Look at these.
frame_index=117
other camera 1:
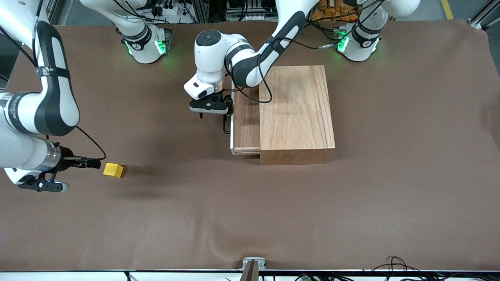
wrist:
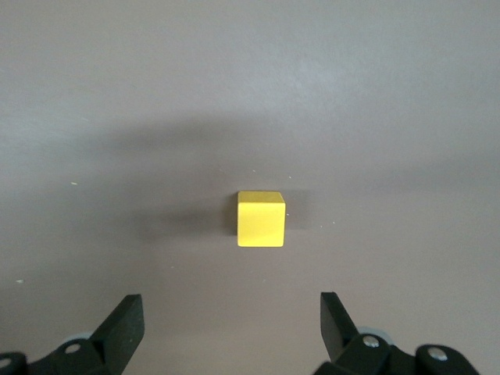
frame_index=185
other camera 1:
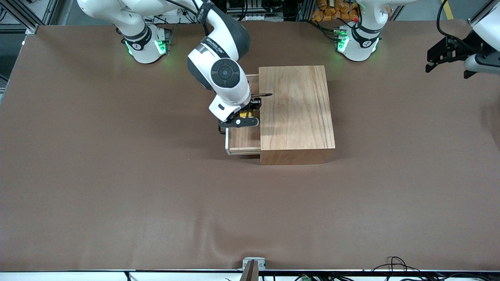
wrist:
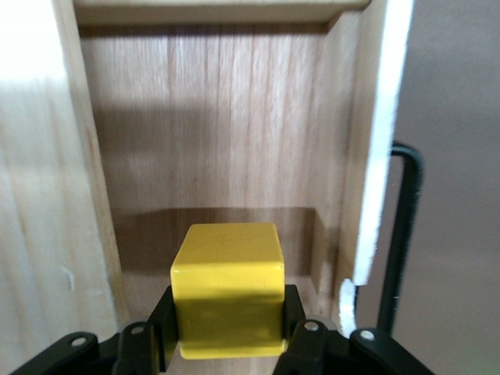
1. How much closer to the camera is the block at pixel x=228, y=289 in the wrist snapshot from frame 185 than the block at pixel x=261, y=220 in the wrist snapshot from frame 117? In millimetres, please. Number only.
197
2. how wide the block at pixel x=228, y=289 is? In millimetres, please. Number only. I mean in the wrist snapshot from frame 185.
50
